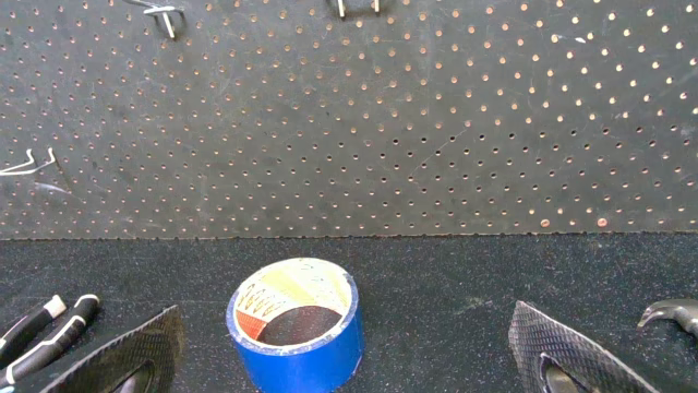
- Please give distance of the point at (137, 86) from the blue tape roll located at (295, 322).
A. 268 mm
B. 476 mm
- A
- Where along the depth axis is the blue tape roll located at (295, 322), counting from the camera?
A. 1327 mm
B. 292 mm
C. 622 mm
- B
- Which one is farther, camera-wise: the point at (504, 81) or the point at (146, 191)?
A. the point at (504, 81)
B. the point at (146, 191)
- B
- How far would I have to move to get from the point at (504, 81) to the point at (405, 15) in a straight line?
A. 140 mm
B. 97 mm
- B
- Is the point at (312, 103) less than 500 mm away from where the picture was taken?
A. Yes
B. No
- A
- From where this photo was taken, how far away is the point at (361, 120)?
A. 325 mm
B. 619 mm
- A
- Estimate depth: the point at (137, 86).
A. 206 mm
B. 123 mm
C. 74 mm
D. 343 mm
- D
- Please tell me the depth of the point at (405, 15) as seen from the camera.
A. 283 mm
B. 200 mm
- A
